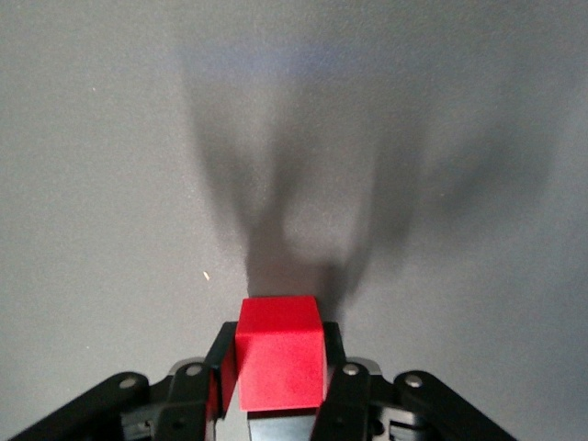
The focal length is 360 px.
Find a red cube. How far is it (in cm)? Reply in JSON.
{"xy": [280, 334], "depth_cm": 13.9}
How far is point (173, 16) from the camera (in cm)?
11.8
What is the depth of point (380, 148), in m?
0.13
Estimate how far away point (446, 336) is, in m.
0.17
